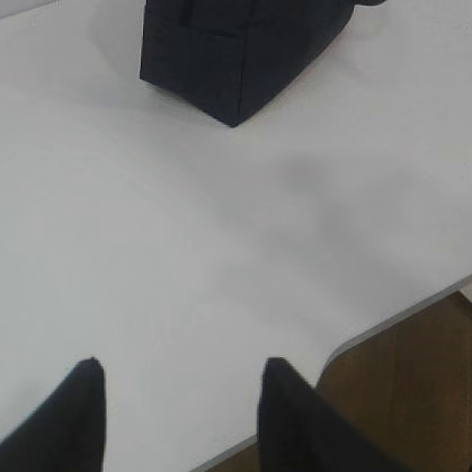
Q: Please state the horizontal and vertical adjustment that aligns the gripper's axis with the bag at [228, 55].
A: right 3.9 cm, up 6.4 cm
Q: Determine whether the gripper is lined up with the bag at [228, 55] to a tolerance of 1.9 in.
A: no
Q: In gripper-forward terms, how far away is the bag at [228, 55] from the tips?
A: 35.7 cm
